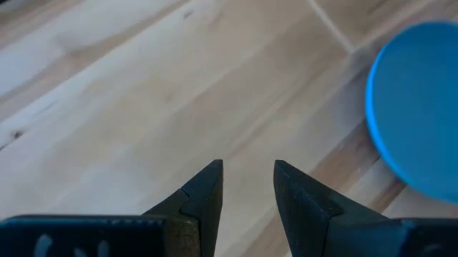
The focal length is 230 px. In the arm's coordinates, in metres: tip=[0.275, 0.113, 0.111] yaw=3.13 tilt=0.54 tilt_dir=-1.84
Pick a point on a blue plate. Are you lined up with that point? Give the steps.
Blue plate: at (419, 107)
Where the gripper would land: (222, 171)
Error right in the image ≈ 0.232 m
Error up in the image ≈ 0.074 m
Image right, in the arm's axes = (cos(yaw), sin(yaw)) = (cos(3.13), sin(3.13)) = (-1.000, 0.012)
Image up, in the arm's axes = (-sin(yaw), cos(yaw)) = (-0.012, -1.000)
Move = error right × image right + error up × image up = 0.232 × (-1.000, 0.012) + 0.074 × (-0.012, -1.000) = (-0.233, -0.071) m
New position = tip + move = (0.275, 0.113) + (-0.233, -0.071) = (0.042, 0.042) m
Distance to move = √((-0.233)² + (-0.071)²) = 0.244 m
Lined up (within 0.02 m)? 0.244 ≥ 0.02, so no
